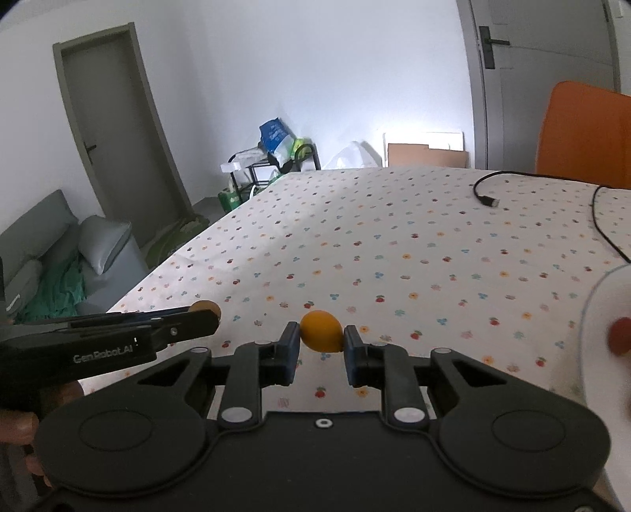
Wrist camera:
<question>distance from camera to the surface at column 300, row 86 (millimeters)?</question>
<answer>The surface at column 300, row 86 sits about 1584 mm away.</answer>
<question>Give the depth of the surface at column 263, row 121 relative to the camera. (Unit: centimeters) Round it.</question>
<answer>Its depth is about 186 cm.</answer>
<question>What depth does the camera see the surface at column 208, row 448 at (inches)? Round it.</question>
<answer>Depth: 2 in.</answer>
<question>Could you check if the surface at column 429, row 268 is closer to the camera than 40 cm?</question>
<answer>Yes</answer>
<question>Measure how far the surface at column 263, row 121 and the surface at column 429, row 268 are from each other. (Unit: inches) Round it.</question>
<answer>About 77 in.</answer>
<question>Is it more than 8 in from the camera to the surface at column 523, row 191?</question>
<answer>Yes</answer>
